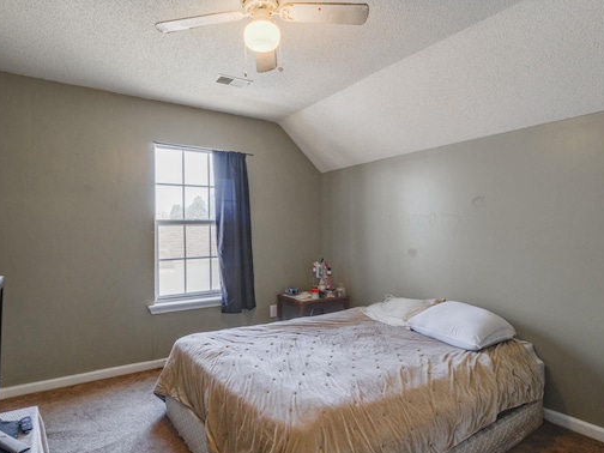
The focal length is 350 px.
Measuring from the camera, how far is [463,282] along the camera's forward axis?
10.3 ft

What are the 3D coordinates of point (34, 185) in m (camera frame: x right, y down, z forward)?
(-2.26, -0.35, 2.79)

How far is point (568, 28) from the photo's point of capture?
2.13 m

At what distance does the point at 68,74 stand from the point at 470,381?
3.66m

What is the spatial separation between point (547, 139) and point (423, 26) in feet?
4.02

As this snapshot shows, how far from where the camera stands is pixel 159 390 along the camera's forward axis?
232 cm

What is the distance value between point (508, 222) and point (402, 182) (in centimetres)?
109

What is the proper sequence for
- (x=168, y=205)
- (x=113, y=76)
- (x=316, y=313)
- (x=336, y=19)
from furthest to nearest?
(x=316, y=313)
(x=168, y=205)
(x=113, y=76)
(x=336, y=19)

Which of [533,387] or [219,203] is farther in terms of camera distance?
[219,203]

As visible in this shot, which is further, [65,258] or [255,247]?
[255,247]

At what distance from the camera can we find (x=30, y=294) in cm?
274

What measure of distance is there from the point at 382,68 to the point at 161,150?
7.29 ft

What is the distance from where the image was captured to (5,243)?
266 cm

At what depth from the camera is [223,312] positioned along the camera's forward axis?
3697 mm

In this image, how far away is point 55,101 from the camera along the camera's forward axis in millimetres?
2913

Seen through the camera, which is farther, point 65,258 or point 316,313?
point 316,313

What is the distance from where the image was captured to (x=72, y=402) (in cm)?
258

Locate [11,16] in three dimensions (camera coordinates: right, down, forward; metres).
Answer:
(-1.78, -1.28, 2.05)

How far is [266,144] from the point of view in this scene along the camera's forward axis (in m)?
4.14

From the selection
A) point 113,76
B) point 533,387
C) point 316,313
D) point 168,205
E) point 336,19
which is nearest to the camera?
point 336,19

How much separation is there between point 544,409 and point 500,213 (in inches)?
57.2

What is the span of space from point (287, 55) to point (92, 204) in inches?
83.4

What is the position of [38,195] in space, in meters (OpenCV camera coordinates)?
(-2.23, -0.26, 2.81)
